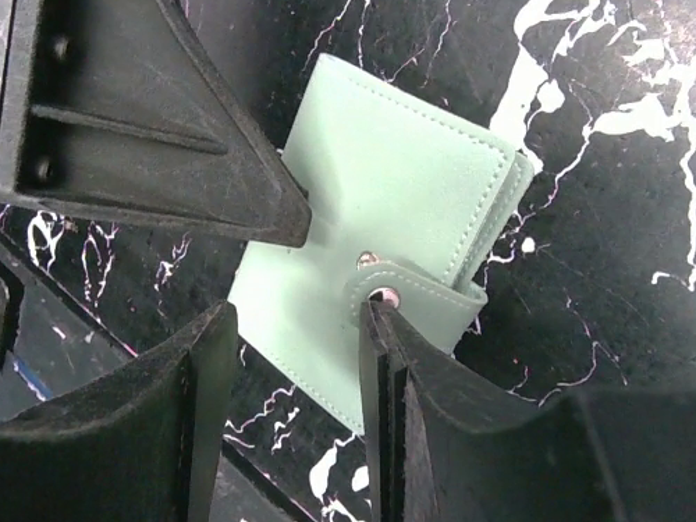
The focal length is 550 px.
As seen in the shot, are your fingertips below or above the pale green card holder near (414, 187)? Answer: below
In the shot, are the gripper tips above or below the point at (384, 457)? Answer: above
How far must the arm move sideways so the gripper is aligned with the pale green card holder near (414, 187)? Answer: right 1.3 in
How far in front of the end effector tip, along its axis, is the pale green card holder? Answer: 1.3 in
